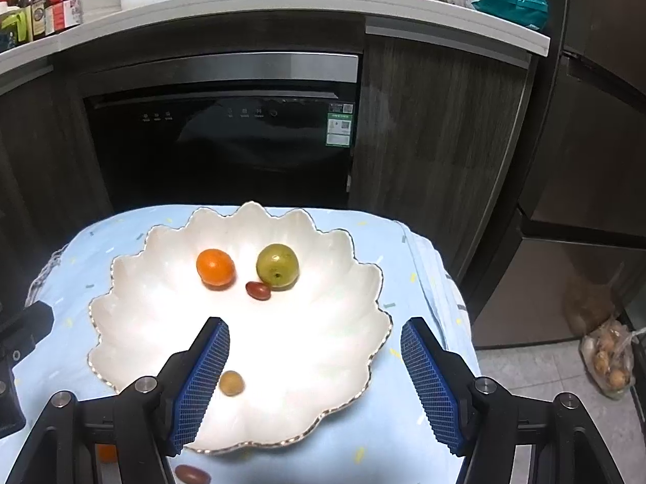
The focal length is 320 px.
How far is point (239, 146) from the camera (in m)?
0.588
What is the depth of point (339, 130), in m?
0.554
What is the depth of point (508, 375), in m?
0.737
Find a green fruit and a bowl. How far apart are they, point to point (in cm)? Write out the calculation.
Green fruit: at (277, 265), depth ≈ 33.4 cm
Bowl: at (306, 346), depth ≈ 30.1 cm
Offset across the image ≈ 8.4 cm
Depth offset = 33.4 - 30.1 = 3.3 cm
Straight-line distance = √(offset across the image² + depth offset²) = √(8.4² + 3.3²) = 9.0 cm
